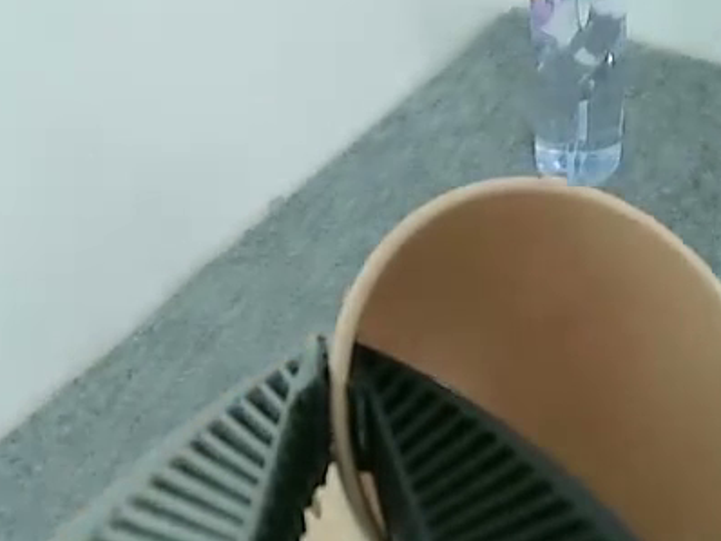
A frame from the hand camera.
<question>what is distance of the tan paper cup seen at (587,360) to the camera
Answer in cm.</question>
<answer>It's 16.0 centimeters away.</answer>
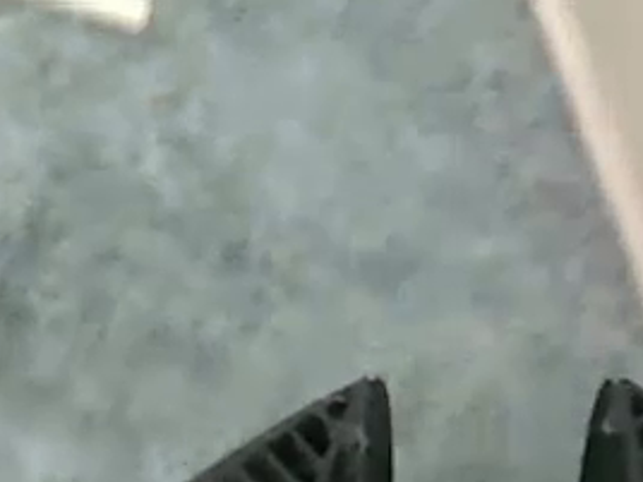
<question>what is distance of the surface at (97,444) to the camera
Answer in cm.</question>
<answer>It's 19.5 centimeters away.</answer>
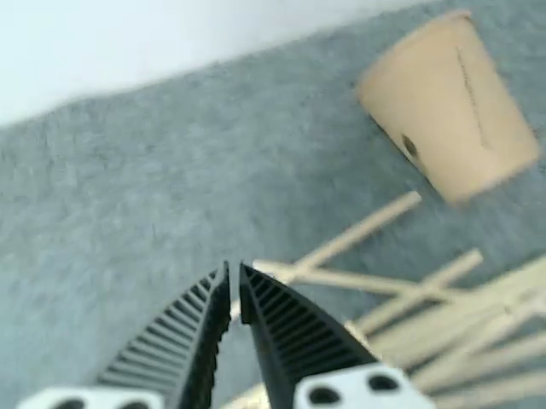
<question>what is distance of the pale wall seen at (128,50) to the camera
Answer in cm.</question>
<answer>It's 26.2 centimeters away.</answer>
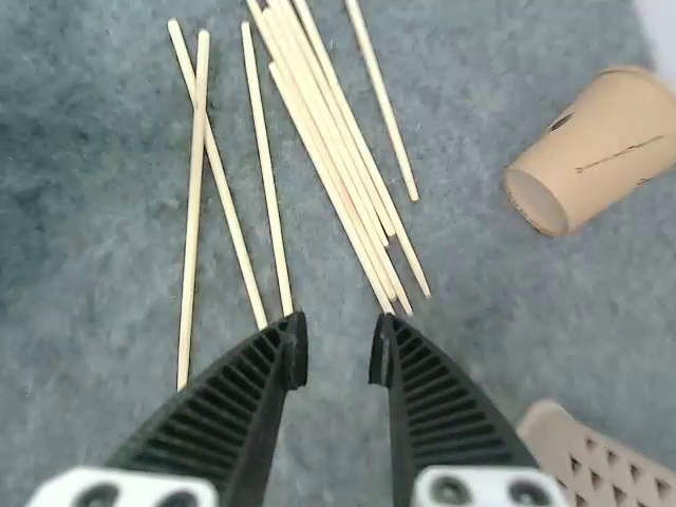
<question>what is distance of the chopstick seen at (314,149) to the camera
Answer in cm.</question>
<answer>It's 27.0 centimeters away.</answer>
